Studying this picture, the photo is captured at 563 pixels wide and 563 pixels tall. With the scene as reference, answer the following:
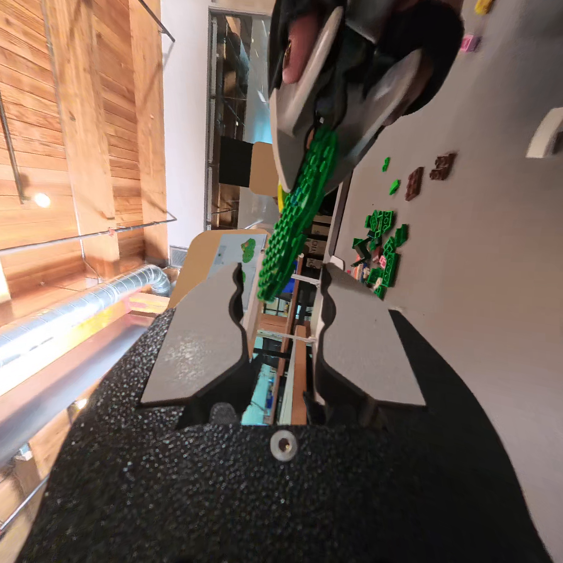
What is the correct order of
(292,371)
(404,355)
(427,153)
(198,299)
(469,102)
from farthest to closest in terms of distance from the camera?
(292,371)
(427,153)
(469,102)
(198,299)
(404,355)

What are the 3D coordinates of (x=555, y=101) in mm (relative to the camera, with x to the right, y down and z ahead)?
(113, -75, 98)

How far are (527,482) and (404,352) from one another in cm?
7.0

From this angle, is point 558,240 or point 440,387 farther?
point 558,240

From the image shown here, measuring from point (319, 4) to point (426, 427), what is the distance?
0.538 feet

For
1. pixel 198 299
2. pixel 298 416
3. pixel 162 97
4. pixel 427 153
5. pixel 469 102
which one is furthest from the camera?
pixel 162 97

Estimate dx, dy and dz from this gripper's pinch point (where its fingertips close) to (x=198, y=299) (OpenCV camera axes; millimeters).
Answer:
(-35, 17, -47)

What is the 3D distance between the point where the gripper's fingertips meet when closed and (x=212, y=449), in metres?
0.106

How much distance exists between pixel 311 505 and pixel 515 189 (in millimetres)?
149

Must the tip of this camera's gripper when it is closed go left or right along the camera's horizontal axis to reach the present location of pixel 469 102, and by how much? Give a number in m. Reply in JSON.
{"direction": "right", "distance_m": 0.122}

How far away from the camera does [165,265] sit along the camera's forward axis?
429.6 centimetres

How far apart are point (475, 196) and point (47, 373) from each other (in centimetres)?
305.9

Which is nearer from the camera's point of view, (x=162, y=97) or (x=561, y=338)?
(x=561, y=338)

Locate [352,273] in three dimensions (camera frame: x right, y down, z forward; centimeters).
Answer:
(11.2, -1.3, 37.3)

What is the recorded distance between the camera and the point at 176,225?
161.33 inches

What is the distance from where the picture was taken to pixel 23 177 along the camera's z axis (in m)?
2.238

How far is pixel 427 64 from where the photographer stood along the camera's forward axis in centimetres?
10.9

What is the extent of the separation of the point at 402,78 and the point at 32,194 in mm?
3444

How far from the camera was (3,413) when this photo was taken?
1719 millimetres

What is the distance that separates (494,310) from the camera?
11.0cm

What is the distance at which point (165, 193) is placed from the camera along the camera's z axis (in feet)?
12.709

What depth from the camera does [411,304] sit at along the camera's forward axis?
183 mm

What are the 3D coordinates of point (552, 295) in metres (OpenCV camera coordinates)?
(0.100, 0.005, 0.087)

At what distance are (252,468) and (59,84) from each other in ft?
12.498

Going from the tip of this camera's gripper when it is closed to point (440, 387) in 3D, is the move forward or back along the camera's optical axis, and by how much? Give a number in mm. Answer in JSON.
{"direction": "back", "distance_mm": 79}

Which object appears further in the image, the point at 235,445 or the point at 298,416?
the point at 298,416

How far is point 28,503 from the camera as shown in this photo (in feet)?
8.219
